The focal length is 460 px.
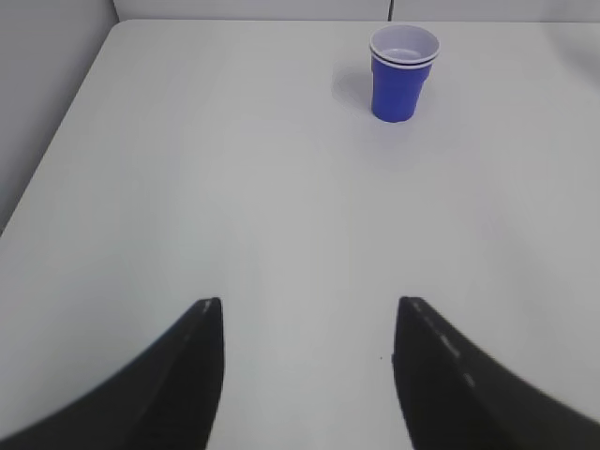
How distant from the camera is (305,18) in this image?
27.29 inches

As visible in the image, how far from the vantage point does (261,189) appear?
0.473 meters

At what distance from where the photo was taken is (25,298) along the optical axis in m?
0.393

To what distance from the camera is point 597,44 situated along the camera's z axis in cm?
64.3

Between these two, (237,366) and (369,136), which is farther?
(369,136)

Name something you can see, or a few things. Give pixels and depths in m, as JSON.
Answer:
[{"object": "cup", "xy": [403, 71], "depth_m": 0.471}]

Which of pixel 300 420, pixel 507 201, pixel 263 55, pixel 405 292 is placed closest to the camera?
pixel 300 420

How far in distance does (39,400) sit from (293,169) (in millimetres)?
301

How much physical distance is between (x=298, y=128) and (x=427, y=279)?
0.232 metres

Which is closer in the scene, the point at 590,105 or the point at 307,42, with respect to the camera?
the point at 590,105

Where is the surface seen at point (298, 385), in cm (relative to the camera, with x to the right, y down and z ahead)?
(-0.1, 13.1, 34.6)

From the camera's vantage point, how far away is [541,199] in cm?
46.2

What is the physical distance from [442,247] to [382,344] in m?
0.114

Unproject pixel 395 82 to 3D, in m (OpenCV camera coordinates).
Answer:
(0.100, -0.133, 0.486)

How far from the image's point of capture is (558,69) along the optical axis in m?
0.606

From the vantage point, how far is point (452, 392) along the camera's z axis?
0.089 metres

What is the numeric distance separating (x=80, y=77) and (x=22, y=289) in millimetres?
326

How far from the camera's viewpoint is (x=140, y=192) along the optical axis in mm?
472
